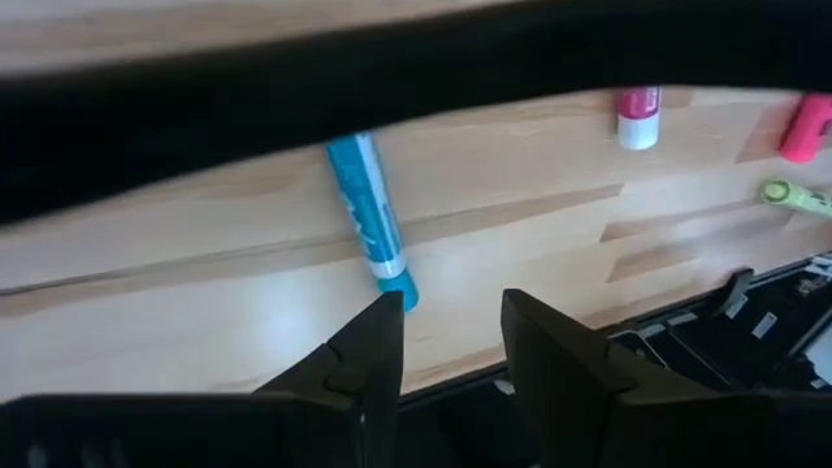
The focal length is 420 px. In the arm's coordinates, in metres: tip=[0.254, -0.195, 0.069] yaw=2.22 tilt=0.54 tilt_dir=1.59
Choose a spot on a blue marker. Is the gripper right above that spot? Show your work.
Blue marker: pixel (371, 222)
Where the gripper would land: (368, 191)
Gap right in the image ≈ 0.001 m
Gap up in the image ≈ -0.016 m
Image right, in the arm's axes = (cos(yaw), sin(yaw)) = (cos(2.22), sin(2.22)) = (-0.605, 0.797)
Image up, in the arm's axes = (-sin(yaw), cos(yaw)) = (-0.797, -0.605)
Move = gap right × image right + gap up × image up = 0.001 × (-0.605, 0.797) + (-0.016) × (-0.797, -0.605) = (0.012, 0.010) m
New position = tip + move = (0.254, -0.195) + (0.012, 0.010) = (0.266, -0.185) m
Distance to move = √(0.012² + 0.010²) = 0.016 m
Lined up (within 0.02 m)? 0.016 < 0.02, so yes
